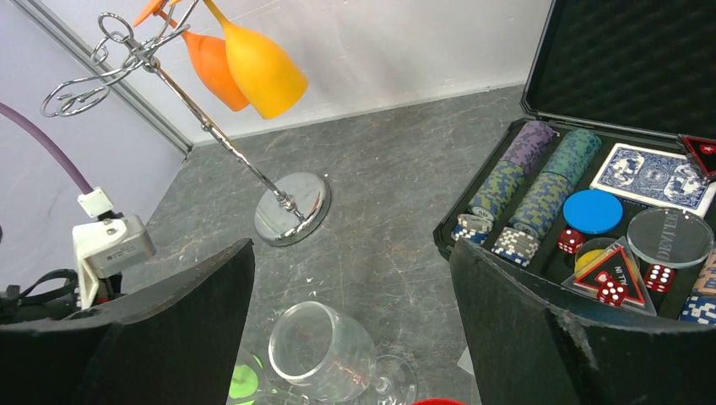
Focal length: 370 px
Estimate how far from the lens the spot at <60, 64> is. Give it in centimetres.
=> 75.9 centimetres
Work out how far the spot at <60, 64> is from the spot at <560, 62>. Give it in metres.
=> 0.934 metres
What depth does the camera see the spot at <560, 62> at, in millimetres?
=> 440 millimetres
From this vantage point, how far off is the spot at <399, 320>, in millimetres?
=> 438 millimetres
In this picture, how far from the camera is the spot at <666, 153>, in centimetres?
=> 35.7 centimetres
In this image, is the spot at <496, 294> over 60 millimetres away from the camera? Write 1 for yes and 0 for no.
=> 1
